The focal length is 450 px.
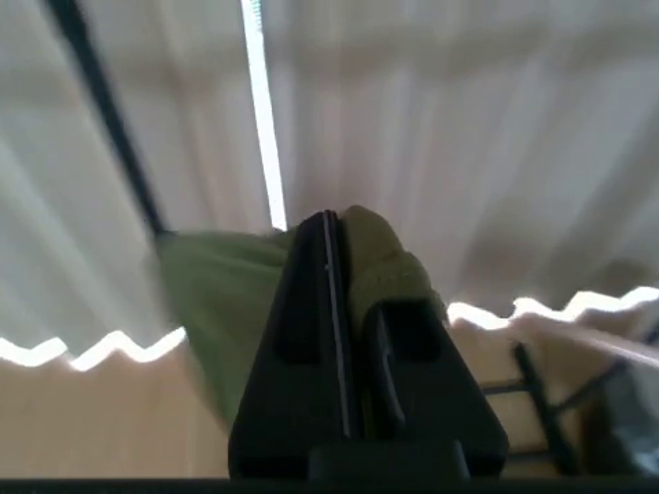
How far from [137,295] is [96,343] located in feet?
1.02

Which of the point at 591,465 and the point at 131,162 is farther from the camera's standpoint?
the point at 591,465

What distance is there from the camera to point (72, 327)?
3.751 ft

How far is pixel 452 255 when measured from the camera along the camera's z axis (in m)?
0.99

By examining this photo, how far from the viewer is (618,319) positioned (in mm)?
1297

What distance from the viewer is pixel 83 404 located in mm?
1183

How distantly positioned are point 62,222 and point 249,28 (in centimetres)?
52.9

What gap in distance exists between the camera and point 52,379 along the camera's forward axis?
4.012 ft

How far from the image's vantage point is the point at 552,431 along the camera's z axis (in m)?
1.11

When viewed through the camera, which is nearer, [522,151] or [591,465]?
[522,151]

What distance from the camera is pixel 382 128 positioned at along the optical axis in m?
0.69

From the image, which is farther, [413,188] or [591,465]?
[591,465]

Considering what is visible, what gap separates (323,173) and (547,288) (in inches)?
28.08

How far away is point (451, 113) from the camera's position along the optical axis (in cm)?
71.8

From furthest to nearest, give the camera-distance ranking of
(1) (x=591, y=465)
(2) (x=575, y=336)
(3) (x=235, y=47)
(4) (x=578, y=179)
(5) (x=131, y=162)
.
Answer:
1. (2) (x=575, y=336)
2. (1) (x=591, y=465)
3. (4) (x=578, y=179)
4. (3) (x=235, y=47)
5. (5) (x=131, y=162)

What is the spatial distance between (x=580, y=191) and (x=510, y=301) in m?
0.41

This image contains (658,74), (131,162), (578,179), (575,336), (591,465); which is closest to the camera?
(131,162)

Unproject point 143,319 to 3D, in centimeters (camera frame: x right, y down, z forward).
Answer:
(-48.7, 18.7, 114.1)

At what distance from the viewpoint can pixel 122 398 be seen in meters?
1.19

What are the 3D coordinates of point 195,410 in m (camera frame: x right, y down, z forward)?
(-0.359, 0.436, 1.171)

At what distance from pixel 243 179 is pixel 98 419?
2.790 ft

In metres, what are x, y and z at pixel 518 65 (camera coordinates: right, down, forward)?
(0.263, -0.255, 0.640)

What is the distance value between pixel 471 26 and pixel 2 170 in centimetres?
75.8
